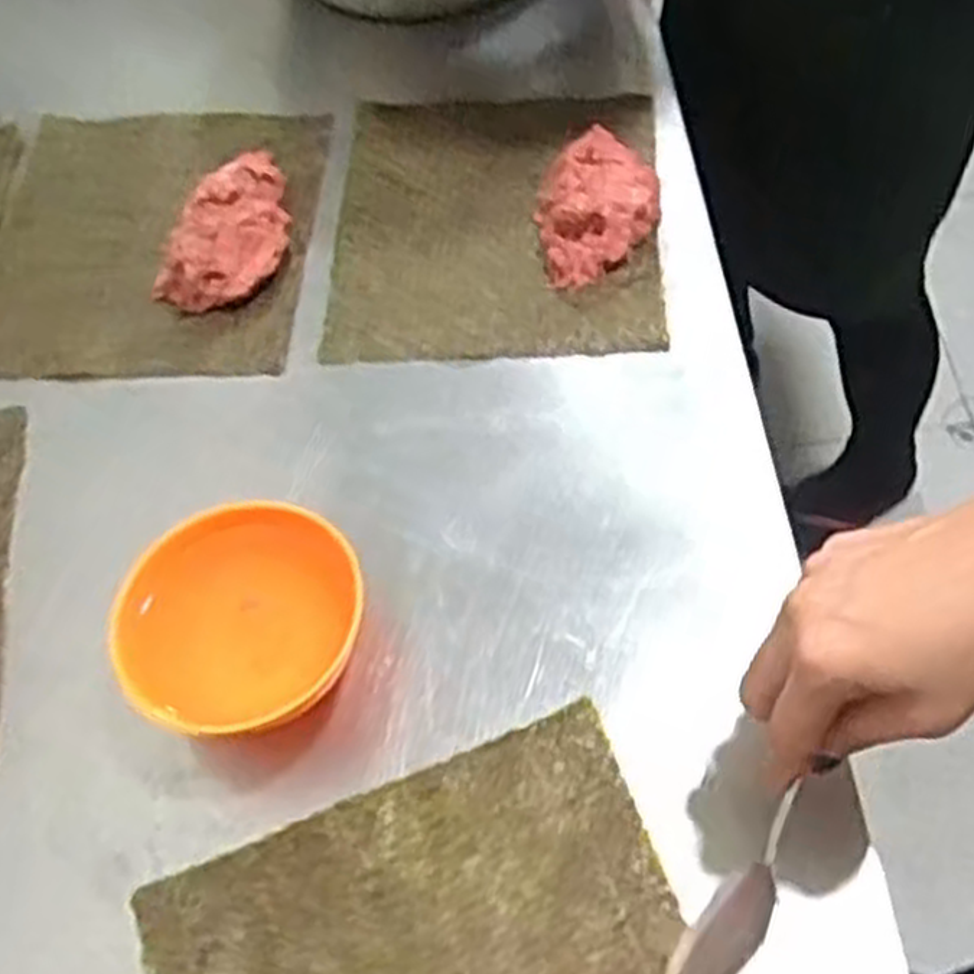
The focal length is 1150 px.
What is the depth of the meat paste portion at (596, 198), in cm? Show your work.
Edges: (594, 124), (594, 283)
Actual size ≈ 9.0 cm
Size in pixels = 283 − 124 = 159 px
Distance from the camera = focal length × actual size / size in pixels = 1150 × 9.0 / 159 = 65.1 cm
